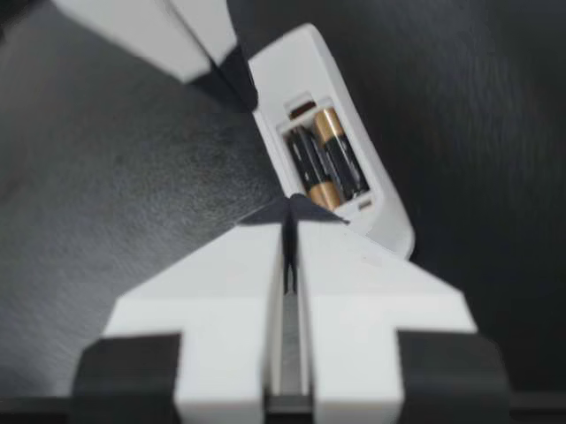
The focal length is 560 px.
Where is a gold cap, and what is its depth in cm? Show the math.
Position in the image: (327, 123)
Edge pixels: (316, 130), (339, 120)
Apparent size = √((339 - 316)² + (130 - 120)²) = 25 px
True size ≈ 1.2 cm
Distance = focal length · true size / apparent size = 560 · 1.2 / 25 = 26.9 cm
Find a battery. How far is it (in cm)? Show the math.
Position in the image: (305, 152)
Edge pixels: (300, 174), (324, 164)
Apparent size = √((324 - 300)² + (174 - 164)²) = 26 px
True size ≈ 1.3 cm
Distance = focal length · true size / apparent size = 560 · 1.3 / 26 = 28.0 cm
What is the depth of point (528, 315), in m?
0.241
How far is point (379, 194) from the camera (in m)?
0.254
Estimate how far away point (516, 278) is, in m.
0.247
